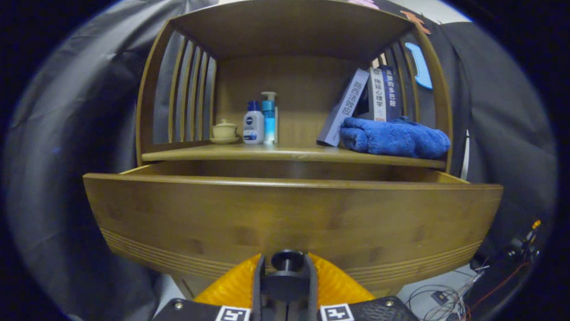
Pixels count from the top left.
Operator: What's the range from the camera to the blue pump bottle at (269, 118)? Tell me briefly.
Robot: Depth: 524 mm.
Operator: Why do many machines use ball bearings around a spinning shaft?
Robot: Ball bearings reduce friction so the shaft can turn smoothly with less wear.
Operator: Please report how much more distance separates the camera from the folded blue towel at (395, 137) than from the dark round knob at (287, 260). Tell me briefly.
Robot: Around 118 mm deeper.
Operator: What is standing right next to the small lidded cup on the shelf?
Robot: A white bottle with a dark blue cap is standing next to the lidded cup.
Operator: How far do you reckon the spot at (292, 154) is from the folded blue towel at (395, 137)? Tell me briefly.
Robot: 154 mm or so.
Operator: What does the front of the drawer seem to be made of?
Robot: The drawer front seems to be made of wood or bamboo.
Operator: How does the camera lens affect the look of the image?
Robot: Wide fisheye view with dark, rounded corners.
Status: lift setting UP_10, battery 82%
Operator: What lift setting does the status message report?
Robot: The status message reports a lift setting of UP_10.
